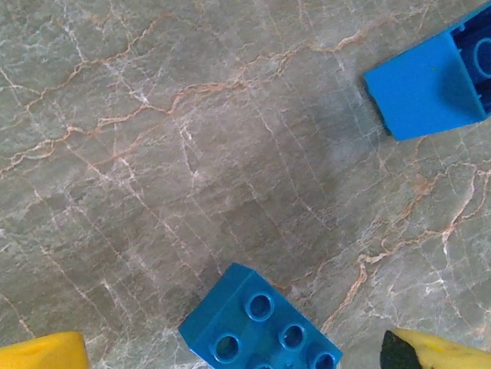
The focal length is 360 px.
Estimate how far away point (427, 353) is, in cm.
7.5
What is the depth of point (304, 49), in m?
0.143
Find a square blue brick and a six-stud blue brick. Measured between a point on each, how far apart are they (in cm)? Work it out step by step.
Square blue brick: at (445, 77), depth ≈ 11.8 cm
Six-stud blue brick: at (261, 343), depth ≈ 11.5 cm
Difference in the image plane ≈ 10.6 cm
Depth difference = 11.8 - 11.5 = 0.3 cm
Distance = sqrt(difference in the image plane^2 + depth difference^2) = sqrt(10.6^2 + 0.3^2) = 10.6 cm
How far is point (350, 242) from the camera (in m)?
0.150
